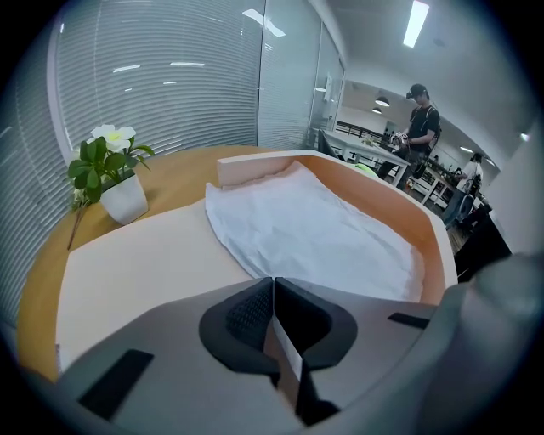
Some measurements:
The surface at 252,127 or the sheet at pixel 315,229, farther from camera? The surface at 252,127 is farther.
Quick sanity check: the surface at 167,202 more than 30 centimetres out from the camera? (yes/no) No.
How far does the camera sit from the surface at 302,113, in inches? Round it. About 51 inches.
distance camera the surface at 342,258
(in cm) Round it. Approximately 12 centimetres.
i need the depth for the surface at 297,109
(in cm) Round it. Somewhere near 119 centimetres.
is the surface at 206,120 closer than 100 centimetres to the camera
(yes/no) Yes.
